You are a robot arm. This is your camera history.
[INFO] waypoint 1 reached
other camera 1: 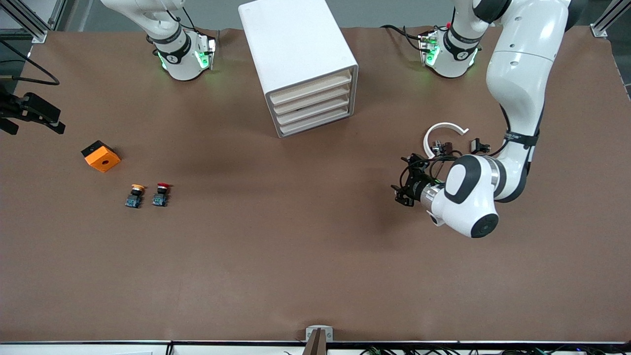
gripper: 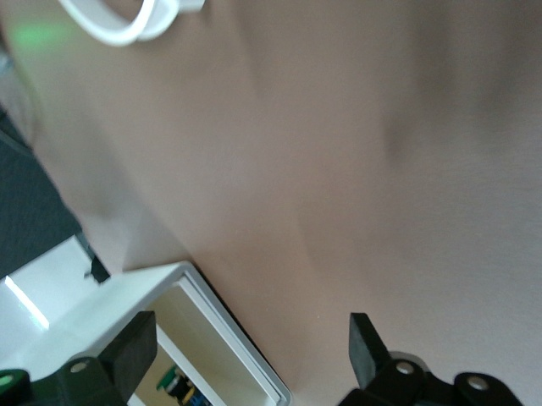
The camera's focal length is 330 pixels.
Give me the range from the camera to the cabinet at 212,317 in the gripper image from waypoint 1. about 0.45 metres
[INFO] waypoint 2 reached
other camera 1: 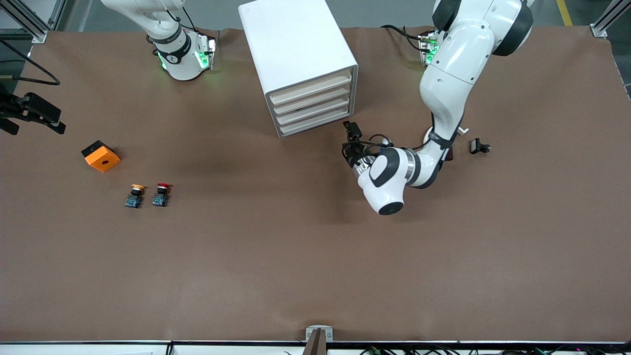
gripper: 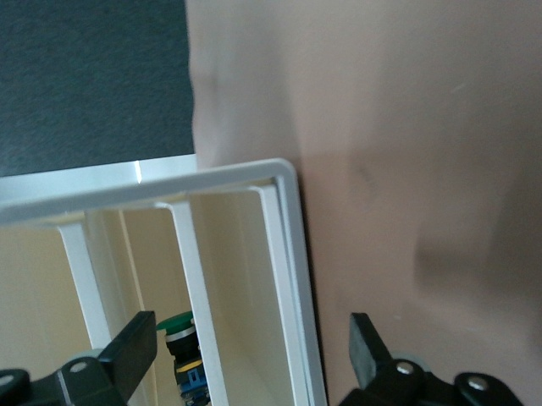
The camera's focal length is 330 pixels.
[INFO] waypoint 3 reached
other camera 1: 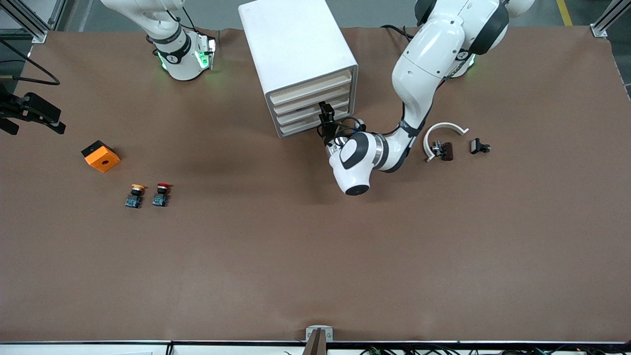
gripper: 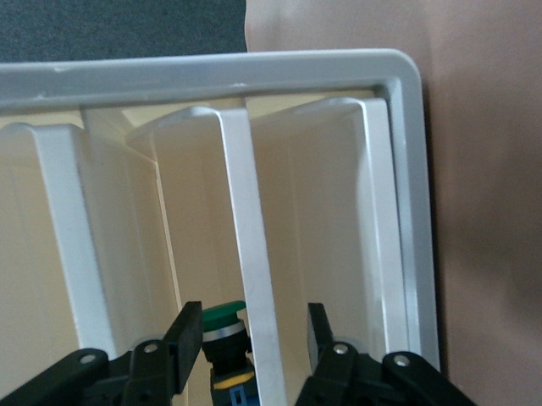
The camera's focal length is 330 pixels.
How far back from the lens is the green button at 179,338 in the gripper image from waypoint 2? about 0.29 metres
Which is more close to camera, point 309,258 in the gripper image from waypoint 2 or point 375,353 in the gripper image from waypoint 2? point 375,353 in the gripper image from waypoint 2
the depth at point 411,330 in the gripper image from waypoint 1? about 0.26 metres
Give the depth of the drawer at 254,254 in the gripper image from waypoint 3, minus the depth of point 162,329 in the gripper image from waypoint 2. -0.15 metres
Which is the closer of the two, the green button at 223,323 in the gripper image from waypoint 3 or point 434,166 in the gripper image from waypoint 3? point 434,166 in the gripper image from waypoint 3
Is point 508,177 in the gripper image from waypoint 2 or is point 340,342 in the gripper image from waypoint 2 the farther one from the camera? point 340,342 in the gripper image from waypoint 2
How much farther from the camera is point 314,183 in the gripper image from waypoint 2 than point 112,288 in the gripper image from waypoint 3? 0.10 metres
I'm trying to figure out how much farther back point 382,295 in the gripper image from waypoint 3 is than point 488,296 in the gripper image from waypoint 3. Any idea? about 0.03 metres
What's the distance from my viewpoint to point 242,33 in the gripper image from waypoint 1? about 0.20 metres
